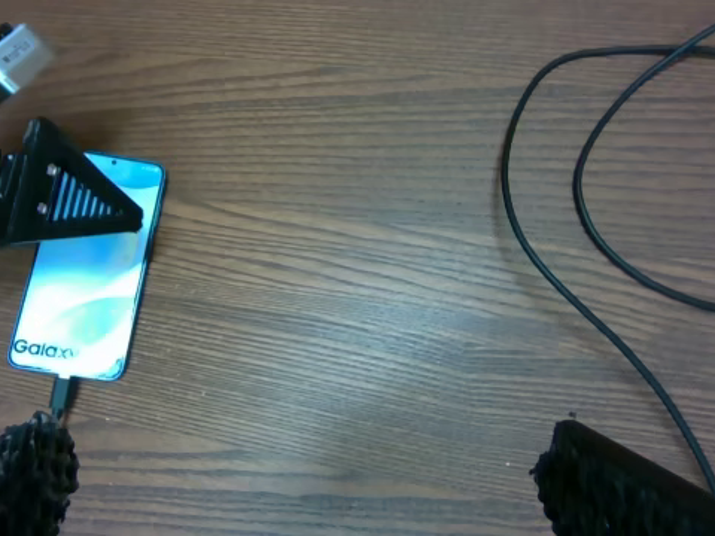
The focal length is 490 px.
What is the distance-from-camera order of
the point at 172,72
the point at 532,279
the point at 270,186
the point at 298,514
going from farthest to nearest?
the point at 172,72 → the point at 270,186 → the point at 532,279 → the point at 298,514

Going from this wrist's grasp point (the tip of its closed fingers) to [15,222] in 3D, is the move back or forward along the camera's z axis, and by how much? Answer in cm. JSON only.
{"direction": "forward", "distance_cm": 12.7}

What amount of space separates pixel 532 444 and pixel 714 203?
0.20 metres

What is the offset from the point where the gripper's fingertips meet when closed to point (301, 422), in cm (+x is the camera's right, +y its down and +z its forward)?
(-2.8, 6.4, 21.4)

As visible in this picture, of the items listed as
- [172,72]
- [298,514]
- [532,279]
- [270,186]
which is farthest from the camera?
[172,72]

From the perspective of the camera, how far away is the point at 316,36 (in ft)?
1.23

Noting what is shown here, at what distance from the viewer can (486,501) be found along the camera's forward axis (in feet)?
0.97

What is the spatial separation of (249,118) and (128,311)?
0.17 m

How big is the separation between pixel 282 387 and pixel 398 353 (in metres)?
0.08

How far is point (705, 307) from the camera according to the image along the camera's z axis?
31.5 centimetres

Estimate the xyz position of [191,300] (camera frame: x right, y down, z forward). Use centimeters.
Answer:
(-11.6, 2.2, 32.9)

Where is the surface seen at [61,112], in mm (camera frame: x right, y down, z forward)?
(-239, -126, 369)

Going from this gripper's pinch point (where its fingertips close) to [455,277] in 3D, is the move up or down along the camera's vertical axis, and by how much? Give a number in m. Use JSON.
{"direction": "up", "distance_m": 0.028}

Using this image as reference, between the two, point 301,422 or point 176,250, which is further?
point 176,250

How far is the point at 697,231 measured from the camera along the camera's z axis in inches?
12.89

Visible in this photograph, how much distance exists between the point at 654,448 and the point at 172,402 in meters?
0.30

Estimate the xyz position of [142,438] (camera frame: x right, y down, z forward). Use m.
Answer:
(-0.143, 0.113, 0.308)

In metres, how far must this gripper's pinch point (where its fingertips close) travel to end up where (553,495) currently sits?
0.05

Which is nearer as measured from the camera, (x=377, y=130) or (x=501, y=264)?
(x=501, y=264)

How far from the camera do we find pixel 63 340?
1.035ft

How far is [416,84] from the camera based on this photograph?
36.0 cm

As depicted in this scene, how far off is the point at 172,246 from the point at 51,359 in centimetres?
11.2

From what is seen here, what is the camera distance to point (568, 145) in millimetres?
345

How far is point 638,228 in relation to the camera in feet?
1.08

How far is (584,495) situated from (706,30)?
0.36m

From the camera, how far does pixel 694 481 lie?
29.5 centimetres

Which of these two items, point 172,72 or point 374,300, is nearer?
point 374,300
